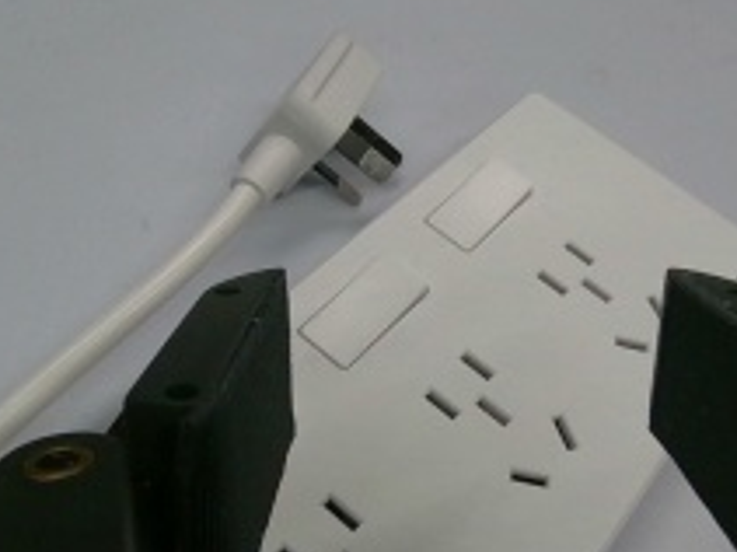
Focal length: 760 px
**Question:** Quick one: depth of the white plug seen at column 326, row 120? Don't guess: give "n/a" if it isn't shown.
**Answer:** approx. 19.0 cm

**Question:** From the camera's point of view, is the spot at pixel column 232, row 211 more than 7.9 cm away?
**Answer:** yep

**Question:** Locate a white power strip and estimate the distance from the camera (centimetres). Don't guess: give "n/a" if it isn't shown.
**Answer:** column 487, row 427, 15.5 cm

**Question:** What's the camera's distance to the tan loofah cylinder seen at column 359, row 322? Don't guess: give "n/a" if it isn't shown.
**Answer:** n/a

**Question:** Need depth of the spot at pixel column 305, row 242 from the camera.
**Answer:** approx. 20.7 cm

